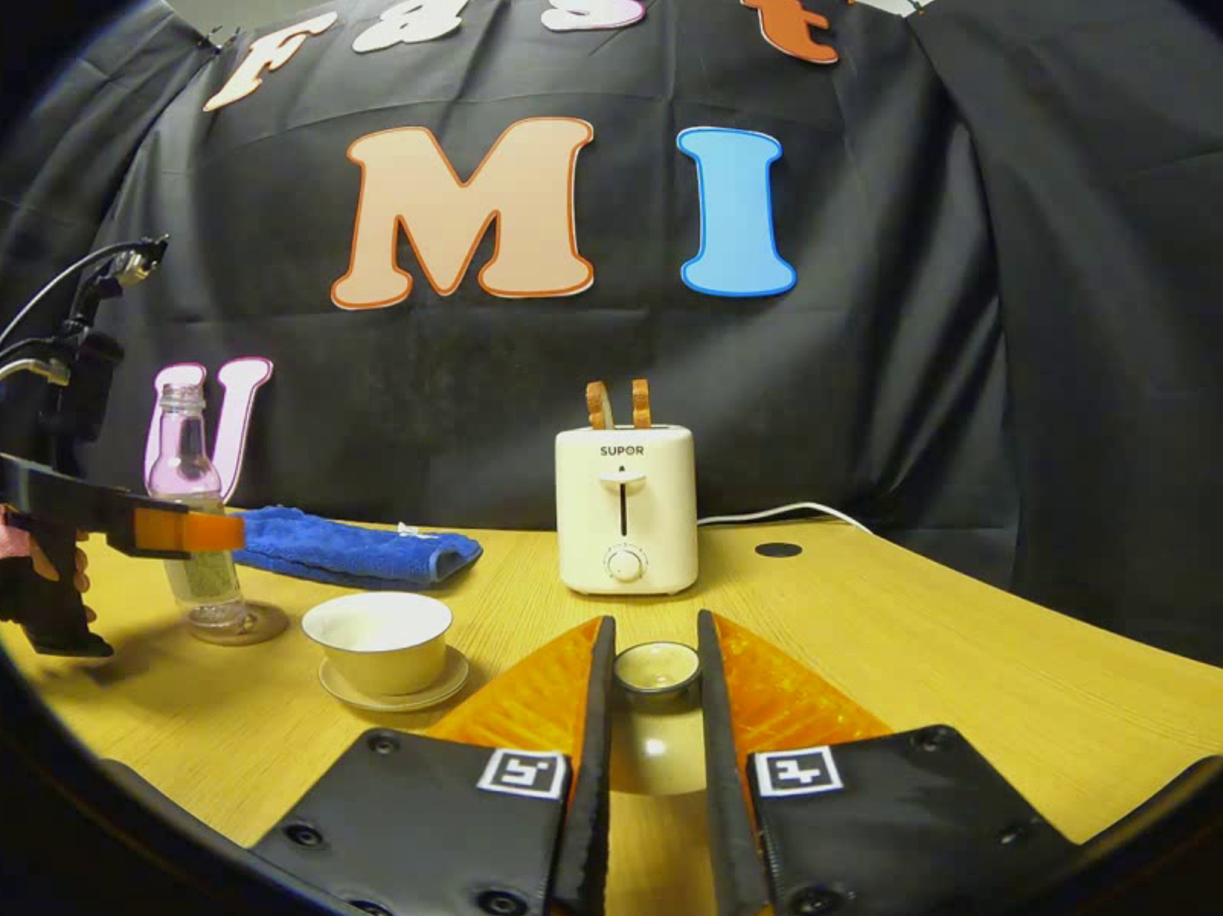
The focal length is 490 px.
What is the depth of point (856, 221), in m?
0.77
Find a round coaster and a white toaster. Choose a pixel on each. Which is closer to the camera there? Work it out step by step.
Round coaster: at (407, 701), depth ≈ 21.2 cm
White toaster: at (624, 470), depth ≈ 44.6 cm
Comparison: 21.2 < 44.6
Answer: round coaster
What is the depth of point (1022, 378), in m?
0.66
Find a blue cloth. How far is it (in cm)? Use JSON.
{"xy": [305, 546], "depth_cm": 41.8}
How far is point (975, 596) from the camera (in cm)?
36.9
